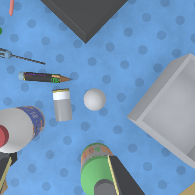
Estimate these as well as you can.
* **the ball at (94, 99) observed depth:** 14in.
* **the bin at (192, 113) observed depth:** 16in.
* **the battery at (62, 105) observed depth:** 14in.
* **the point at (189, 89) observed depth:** 16in.
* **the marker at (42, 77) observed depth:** 15in.
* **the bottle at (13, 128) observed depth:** 10in.
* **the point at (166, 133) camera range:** 16in.
